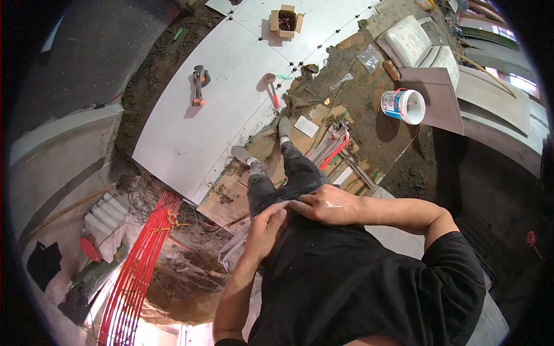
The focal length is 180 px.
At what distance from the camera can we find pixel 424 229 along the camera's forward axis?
31.2cm

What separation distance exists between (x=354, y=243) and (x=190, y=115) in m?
1.464

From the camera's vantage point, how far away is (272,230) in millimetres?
393

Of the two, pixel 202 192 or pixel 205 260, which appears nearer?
pixel 202 192

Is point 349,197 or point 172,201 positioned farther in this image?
point 172,201

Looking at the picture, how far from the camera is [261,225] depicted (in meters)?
0.396

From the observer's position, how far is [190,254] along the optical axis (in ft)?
6.958

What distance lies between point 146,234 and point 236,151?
1209 mm

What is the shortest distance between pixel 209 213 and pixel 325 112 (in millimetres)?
1511

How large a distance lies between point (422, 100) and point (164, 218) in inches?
117.87

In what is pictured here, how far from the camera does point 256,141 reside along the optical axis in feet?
4.884

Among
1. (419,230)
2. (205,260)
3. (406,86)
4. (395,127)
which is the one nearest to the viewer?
(419,230)

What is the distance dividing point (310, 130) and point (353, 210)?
4.096 feet

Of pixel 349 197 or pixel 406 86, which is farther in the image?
pixel 406 86

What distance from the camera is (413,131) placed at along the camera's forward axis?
73.36 inches

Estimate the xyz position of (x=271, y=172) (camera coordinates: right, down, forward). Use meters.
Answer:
(-0.086, -0.075, 1.641)

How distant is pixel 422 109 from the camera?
50.14 inches

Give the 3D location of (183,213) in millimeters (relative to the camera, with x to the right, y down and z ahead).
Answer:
(-1093, 377, 1770)

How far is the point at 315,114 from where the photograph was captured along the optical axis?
4.763 ft

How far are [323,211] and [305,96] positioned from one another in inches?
52.09

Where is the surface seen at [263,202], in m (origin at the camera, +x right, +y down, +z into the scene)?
(-0.070, 0.089, 0.727)

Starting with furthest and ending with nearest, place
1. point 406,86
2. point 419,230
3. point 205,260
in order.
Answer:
point 205,260
point 406,86
point 419,230

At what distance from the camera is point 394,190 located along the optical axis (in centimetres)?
211.0
